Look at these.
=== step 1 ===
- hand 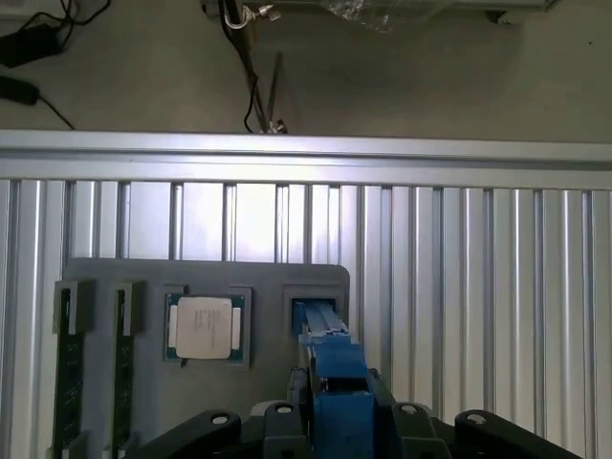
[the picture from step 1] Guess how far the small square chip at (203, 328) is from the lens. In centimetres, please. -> 25.5 cm
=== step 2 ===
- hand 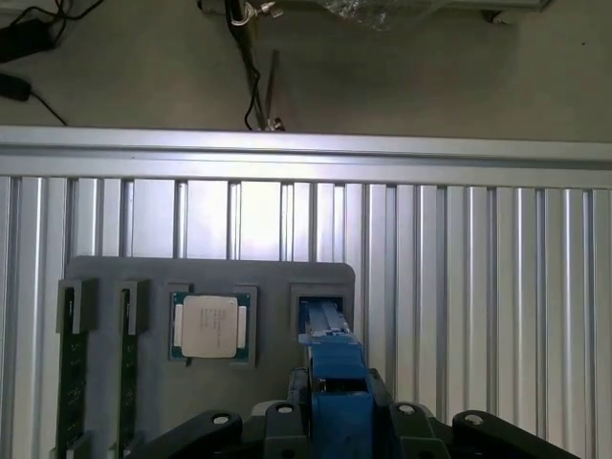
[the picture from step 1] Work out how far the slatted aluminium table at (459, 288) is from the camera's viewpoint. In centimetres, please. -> 28.9 cm
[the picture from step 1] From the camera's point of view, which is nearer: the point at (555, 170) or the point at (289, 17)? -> the point at (555, 170)
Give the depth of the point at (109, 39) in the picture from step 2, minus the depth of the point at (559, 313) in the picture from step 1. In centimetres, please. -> 81.8 cm
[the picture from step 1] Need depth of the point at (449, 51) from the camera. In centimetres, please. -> 116.4 cm
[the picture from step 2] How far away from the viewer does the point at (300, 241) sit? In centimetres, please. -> 28.5 cm
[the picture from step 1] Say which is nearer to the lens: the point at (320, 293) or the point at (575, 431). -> the point at (320, 293)
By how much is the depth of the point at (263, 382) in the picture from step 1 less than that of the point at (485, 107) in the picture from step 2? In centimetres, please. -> 89.7 cm
